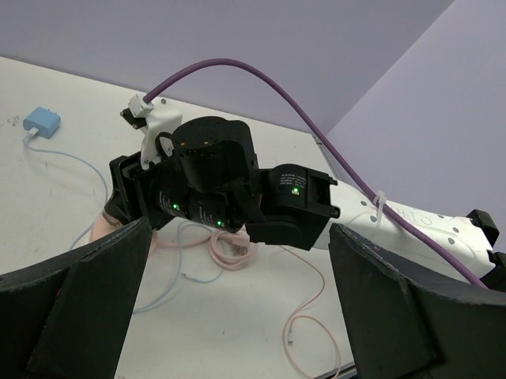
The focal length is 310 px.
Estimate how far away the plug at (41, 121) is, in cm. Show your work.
Real span ~ 4.9 cm
Edges: (37, 133), (47, 108)
Span in the image = sqrt((47 - 37)**2 + (133 - 108)**2) = 27 px
Distance = focal length * real span / span in the image = 310 * 4.9 / 27 = 56.3 cm
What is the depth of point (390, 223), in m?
0.308
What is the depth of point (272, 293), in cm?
61.0
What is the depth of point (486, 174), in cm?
74.8
